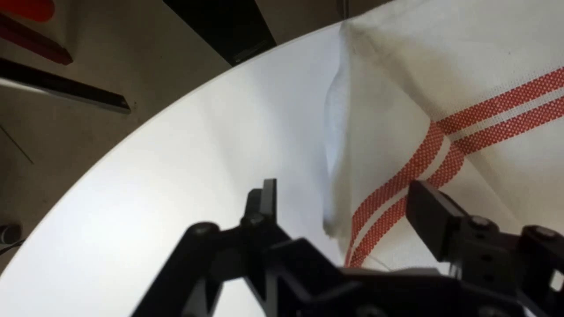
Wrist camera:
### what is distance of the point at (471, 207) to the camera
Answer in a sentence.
From the viewpoint of this photo, the point at (471, 207) is 18.2 centimeters away.

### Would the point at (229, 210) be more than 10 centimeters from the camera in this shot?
yep

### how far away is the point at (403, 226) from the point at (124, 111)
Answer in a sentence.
The real-world distance between the point at (124, 111) and the point at (403, 226) is approximately 23.5 centimeters.

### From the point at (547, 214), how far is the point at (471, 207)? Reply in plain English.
Straight-line distance, the point at (547, 214) to the point at (471, 207): 4.0 centimeters.

